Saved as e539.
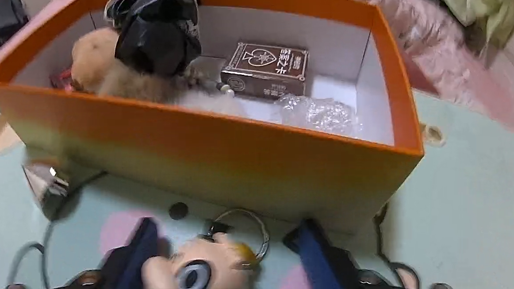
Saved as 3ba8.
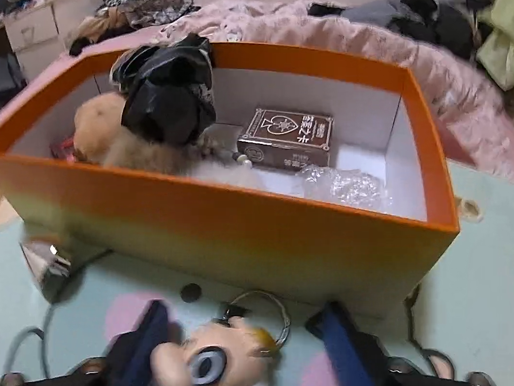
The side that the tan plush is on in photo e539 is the left.
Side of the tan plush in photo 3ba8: left.
